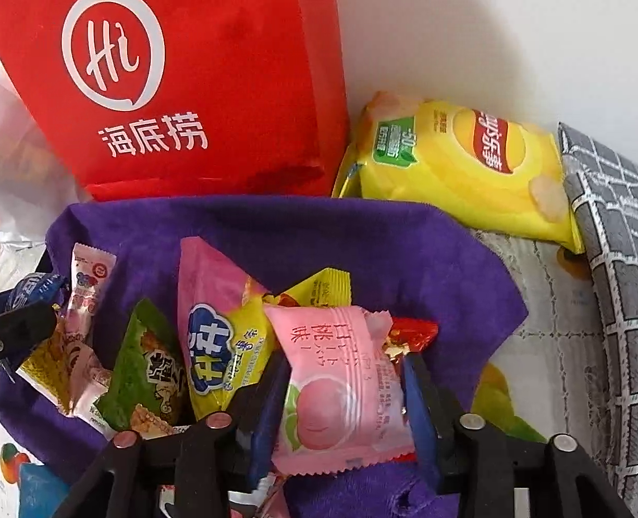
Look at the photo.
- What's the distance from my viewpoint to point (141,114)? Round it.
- Around 0.16 meters.
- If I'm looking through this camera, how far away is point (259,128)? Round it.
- Maybe 0.16 meters.
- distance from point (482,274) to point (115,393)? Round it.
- Around 0.20 meters.
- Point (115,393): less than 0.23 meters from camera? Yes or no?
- yes
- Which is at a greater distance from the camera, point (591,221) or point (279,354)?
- Point (591,221) is deeper.
